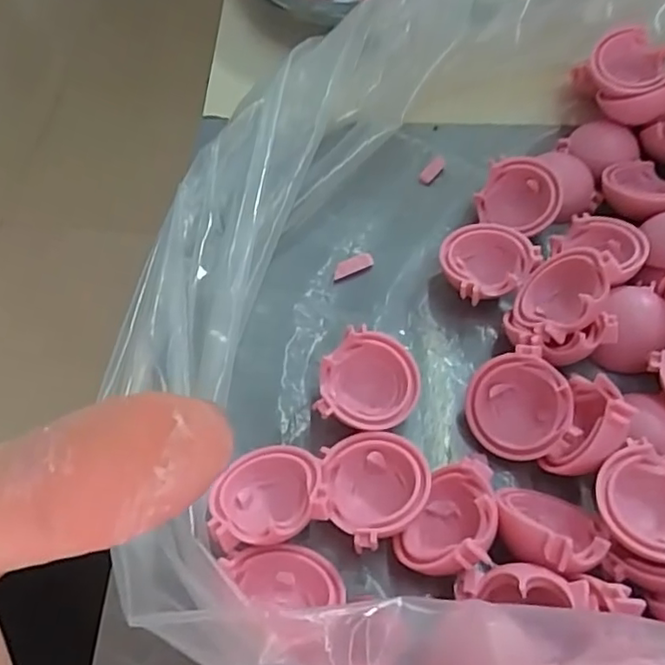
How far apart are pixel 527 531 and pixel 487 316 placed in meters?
0.08

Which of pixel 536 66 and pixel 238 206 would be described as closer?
pixel 238 206

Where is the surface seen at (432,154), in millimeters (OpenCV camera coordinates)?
(40, -71, 250)

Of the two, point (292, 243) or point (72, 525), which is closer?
point (72, 525)

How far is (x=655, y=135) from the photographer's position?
0.23 metres

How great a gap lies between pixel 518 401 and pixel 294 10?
19.6cm

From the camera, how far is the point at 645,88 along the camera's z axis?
0.23 m

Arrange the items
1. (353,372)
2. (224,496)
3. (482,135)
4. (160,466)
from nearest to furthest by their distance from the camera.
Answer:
1. (160,466)
2. (224,496)
3. (353,372)
4. (482,135)

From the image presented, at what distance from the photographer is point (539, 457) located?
175 millimetres

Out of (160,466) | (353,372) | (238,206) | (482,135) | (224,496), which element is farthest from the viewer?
(482,135)

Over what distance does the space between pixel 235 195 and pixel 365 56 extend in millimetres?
75

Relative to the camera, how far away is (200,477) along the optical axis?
84mm

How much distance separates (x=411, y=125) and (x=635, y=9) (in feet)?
0.30

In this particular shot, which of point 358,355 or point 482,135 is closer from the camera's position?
point 358,355

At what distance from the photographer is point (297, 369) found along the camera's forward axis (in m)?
0.20

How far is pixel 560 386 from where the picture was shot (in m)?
0.17

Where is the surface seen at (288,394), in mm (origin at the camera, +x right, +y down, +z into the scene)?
(-14, 19, 194)

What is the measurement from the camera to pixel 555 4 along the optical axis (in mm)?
242

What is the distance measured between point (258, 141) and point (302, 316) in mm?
64

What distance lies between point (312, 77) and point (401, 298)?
0.296 feet

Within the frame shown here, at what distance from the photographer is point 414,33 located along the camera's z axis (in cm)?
23.0

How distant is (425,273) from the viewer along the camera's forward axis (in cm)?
21.9

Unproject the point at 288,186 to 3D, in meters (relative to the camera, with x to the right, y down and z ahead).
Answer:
(-0.015, -0.050, 0.213)
